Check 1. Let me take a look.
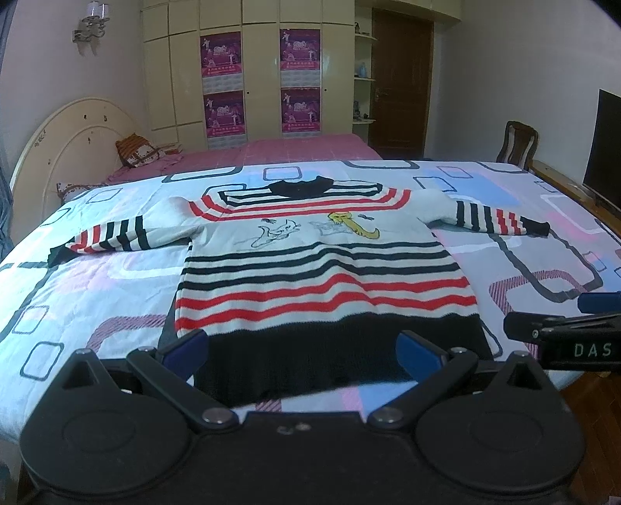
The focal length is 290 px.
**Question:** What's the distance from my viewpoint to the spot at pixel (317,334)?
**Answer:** 31.4 cm

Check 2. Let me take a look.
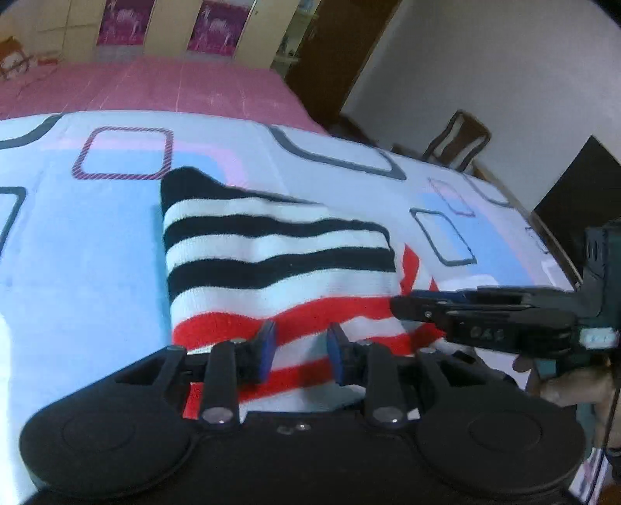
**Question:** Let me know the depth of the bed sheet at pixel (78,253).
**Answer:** 15.7 cm

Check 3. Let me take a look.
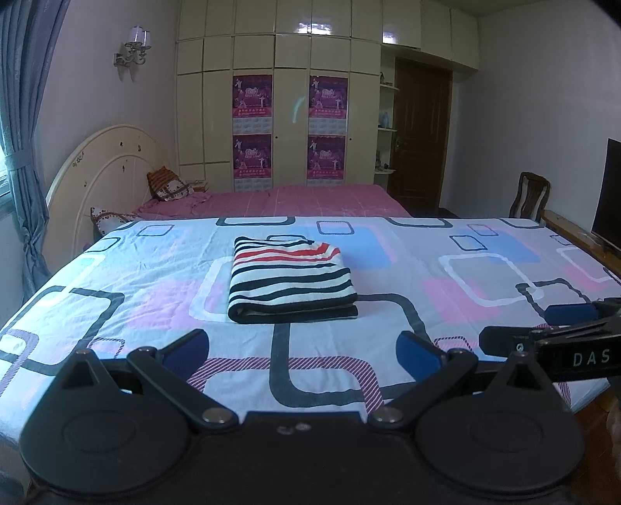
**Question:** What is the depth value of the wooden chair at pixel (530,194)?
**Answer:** 201.7 cm

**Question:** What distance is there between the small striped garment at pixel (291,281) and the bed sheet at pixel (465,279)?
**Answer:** 41.6 cm

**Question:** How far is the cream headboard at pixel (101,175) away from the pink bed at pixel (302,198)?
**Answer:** 133.0 cm

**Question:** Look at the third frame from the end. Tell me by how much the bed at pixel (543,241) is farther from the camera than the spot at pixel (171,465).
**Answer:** 44.1 cm

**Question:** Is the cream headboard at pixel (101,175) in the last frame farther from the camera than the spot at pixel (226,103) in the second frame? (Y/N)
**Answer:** Y

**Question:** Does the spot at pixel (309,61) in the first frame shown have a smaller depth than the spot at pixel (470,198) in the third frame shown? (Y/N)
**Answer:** Y

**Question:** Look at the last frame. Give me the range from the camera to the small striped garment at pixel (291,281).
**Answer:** 50.1 cm

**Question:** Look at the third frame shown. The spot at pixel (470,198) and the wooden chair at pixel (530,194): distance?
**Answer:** 102.3 cm

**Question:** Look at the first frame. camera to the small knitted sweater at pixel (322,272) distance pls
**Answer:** 39.9 cm

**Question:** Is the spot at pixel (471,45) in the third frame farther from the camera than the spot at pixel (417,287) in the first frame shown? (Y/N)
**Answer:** Y

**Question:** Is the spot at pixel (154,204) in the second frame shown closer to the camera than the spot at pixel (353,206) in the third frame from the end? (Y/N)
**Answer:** Y

